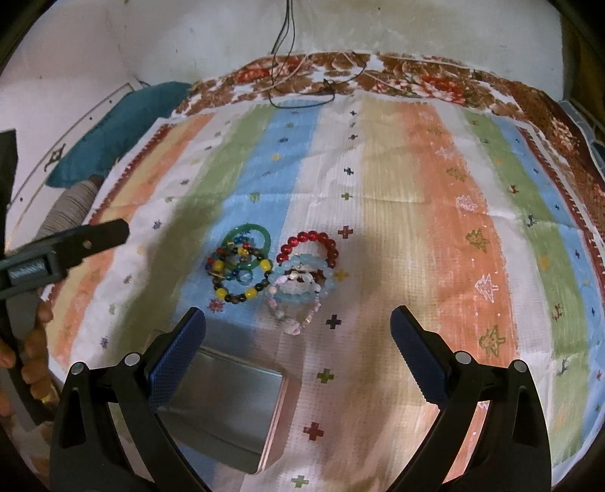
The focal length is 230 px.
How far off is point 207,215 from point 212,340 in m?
0.204

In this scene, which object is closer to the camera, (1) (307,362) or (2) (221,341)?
(1) (307,362)

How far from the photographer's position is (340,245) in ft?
0.921

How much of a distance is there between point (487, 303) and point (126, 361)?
320mm

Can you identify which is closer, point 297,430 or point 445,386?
point 445,386

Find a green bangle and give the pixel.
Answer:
(261,231)

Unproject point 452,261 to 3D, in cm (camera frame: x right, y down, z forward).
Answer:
(18.3, 1.8, 24.2)

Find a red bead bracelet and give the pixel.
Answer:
(310,238)

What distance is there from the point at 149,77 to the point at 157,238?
1.108 meters

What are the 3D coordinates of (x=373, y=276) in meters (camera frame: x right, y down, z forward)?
(0.080, 0.032, 0.251)

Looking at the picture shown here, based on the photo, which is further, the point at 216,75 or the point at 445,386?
the point at 216,75

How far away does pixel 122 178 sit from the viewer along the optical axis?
1.728 ft

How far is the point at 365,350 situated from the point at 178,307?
0.763ft

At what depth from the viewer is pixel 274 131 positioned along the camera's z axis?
0.471 meters

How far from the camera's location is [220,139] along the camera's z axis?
19.58 inches

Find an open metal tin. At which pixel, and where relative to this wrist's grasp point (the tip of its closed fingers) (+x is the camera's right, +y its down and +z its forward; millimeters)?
[227, 405], offset (-78, 128, 63)

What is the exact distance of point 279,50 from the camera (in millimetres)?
673

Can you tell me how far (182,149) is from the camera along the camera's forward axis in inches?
20.40

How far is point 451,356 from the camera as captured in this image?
0.066 m

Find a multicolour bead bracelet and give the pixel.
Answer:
(242, 293)

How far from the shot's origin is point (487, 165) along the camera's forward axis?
12.92 inches
